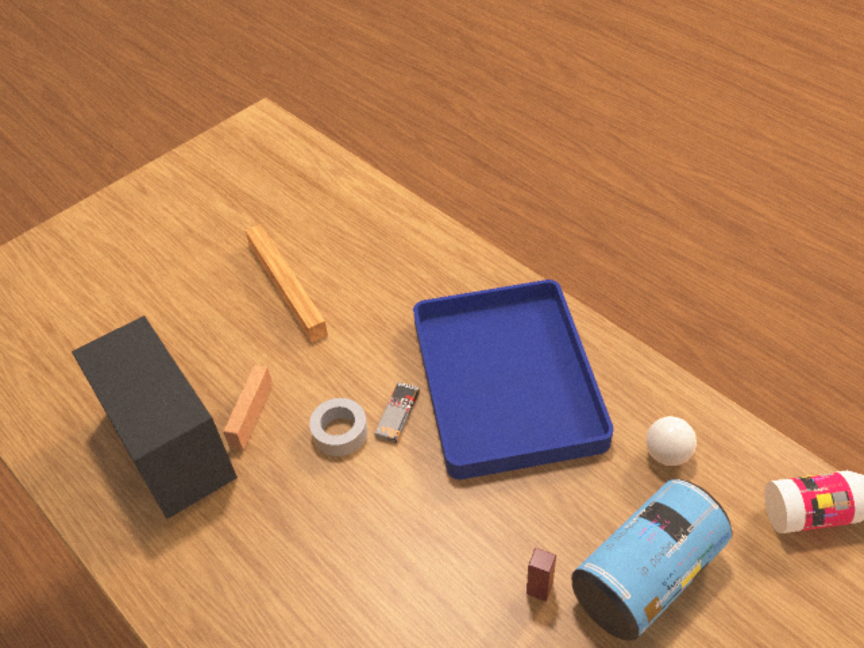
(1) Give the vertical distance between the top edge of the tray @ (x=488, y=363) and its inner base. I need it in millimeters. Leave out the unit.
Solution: 20
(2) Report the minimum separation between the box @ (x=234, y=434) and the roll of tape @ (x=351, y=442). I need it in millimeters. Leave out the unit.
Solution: 56
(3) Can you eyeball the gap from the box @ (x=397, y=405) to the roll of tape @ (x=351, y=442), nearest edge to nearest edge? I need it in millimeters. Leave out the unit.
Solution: 8
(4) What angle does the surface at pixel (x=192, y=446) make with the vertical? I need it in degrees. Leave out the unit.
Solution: 0
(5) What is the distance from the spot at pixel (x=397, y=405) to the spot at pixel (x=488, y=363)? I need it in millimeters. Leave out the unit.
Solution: 100
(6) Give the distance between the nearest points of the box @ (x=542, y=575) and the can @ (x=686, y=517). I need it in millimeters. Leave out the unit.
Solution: 14
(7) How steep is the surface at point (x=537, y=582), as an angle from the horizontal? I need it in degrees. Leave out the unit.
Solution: 90
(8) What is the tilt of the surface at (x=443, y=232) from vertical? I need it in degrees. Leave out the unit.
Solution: 90
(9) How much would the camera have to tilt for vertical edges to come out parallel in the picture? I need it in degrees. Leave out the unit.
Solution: 49
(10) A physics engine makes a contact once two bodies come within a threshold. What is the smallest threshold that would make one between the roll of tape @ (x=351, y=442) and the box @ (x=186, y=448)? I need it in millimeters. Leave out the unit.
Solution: 75
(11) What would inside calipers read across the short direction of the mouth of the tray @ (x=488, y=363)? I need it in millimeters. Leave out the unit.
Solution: 143
